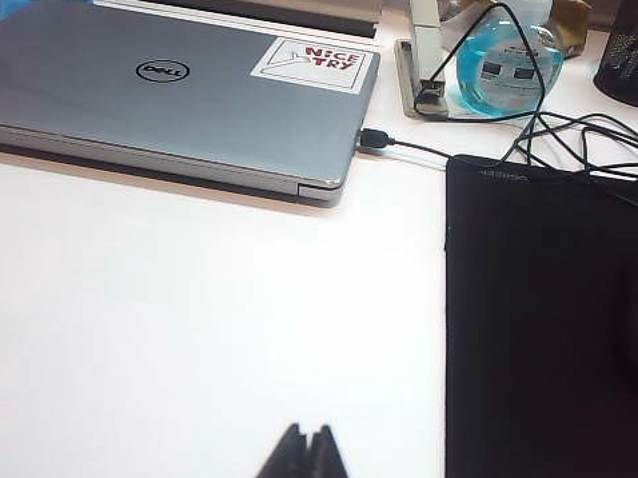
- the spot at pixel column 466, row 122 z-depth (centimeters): 50.5
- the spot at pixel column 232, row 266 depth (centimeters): 34.9
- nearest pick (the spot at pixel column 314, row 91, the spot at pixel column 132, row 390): spot at pixel column 132, row 390
